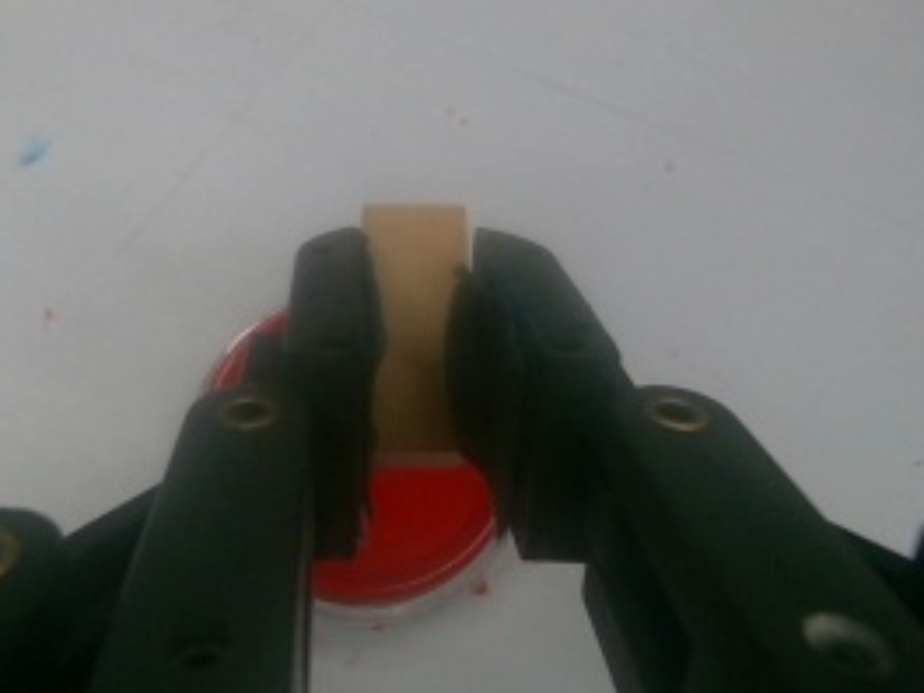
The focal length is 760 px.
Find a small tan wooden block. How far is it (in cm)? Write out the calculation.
Location: (414, 264)
Edge pixels: (416, 204), (416, 456)
Size in the image = 456 − 204 = 252 px
Physical size ≈ 3.2 cm
Distance from the camera = focal length × physical size ÷ size in the image = 760 × 3.2 ÷ 252 = 9.7 cm
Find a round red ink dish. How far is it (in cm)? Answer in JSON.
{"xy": [407, 533], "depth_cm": 16.7}
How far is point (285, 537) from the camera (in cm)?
5.8
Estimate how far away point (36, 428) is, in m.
0.189
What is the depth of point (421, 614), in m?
0.171
